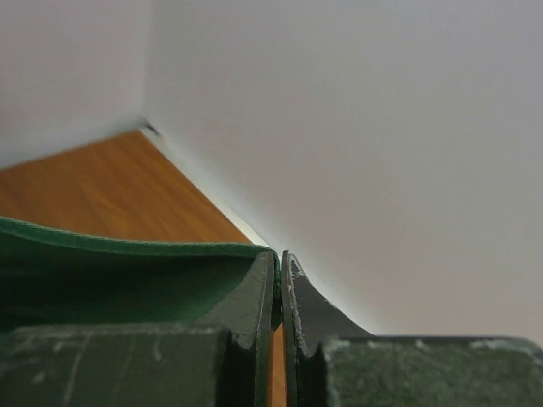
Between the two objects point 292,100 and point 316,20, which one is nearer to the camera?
point 316,20

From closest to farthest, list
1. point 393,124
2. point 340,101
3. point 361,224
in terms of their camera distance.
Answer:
point 393,124
point 340,101
point 361,224

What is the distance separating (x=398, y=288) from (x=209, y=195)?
0.385m

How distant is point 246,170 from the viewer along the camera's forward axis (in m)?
0.679

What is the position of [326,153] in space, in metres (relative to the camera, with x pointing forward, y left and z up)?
(0.554, -0.080, 0.073)

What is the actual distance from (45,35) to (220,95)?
0.878 ft

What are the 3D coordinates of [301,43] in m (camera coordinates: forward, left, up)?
(0.517, -0.040, 0.216)

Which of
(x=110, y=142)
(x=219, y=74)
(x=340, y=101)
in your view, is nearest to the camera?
(x=340, y=101)

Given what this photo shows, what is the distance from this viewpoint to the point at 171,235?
0.638 metres

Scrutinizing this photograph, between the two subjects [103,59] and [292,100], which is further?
[103,59]

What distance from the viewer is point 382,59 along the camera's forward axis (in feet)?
1.489

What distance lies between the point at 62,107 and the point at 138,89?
0.487ft

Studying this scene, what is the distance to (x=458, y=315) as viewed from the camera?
0.506m

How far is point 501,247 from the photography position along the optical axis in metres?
0.438

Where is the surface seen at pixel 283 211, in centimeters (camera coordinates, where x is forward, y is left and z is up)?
(65.5, -2.0, -1.4)

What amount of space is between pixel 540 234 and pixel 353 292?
11.30 inches

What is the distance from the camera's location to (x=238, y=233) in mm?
683

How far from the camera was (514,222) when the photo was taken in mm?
420

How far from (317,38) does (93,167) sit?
450 mm

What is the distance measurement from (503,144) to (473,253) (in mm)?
140

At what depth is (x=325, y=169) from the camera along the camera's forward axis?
1.856 feet

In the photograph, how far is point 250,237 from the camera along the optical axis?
0.705 metres
